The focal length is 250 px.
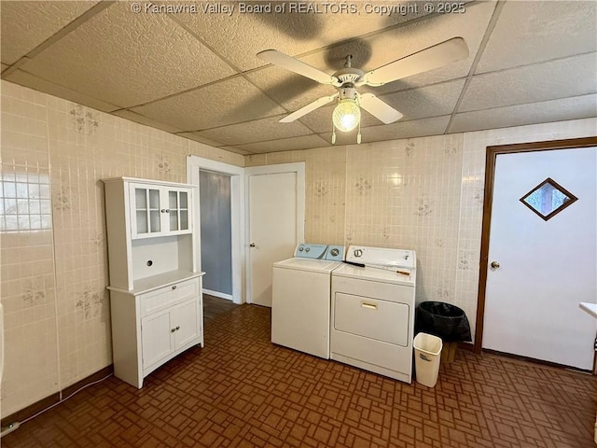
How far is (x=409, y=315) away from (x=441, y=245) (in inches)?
37.3

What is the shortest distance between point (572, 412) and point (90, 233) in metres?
3.72

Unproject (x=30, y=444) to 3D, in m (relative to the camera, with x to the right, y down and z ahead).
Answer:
(-1.58, 1.30, 1.46)

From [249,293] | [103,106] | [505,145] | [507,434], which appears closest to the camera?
[507,434]

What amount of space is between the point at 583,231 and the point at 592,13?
1914 mm

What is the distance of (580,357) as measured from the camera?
6.95ft

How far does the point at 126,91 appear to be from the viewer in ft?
5.20

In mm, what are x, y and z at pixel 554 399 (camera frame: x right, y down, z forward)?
(1898, 1296, 1834)

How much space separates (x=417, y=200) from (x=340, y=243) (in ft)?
3.18

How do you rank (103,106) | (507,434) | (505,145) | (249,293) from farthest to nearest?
1. (249,293)
2. (505,145)
3. (103,106)
4. (507,434)

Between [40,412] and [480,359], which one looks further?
[480,359]

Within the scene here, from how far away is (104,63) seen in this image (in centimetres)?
127

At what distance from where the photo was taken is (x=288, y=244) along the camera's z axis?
10.8 ft

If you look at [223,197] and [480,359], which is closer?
[480,359]

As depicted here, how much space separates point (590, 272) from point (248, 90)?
3039 mm

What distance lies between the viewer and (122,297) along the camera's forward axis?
6.32ft

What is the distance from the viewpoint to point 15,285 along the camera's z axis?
5.09ft

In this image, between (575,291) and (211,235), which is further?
(211,235)

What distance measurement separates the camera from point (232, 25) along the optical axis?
3.30ft

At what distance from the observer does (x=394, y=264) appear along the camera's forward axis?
2500 mm

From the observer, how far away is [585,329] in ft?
6.84

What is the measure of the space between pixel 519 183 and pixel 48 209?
3739 millimetres

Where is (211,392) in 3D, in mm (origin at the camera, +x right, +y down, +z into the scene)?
(-665, 1284, 1887)
